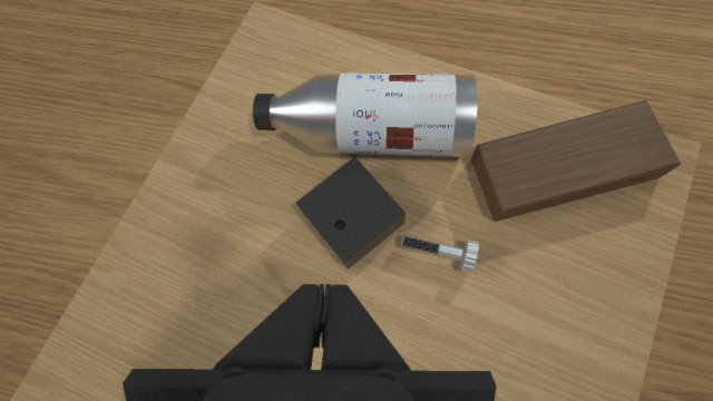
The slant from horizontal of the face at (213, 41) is 0°.
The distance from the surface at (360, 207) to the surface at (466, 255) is 8.6 cm.
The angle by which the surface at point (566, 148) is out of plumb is 90°.
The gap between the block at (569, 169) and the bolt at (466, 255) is 2.5 cm.
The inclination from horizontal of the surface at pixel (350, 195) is 0°.
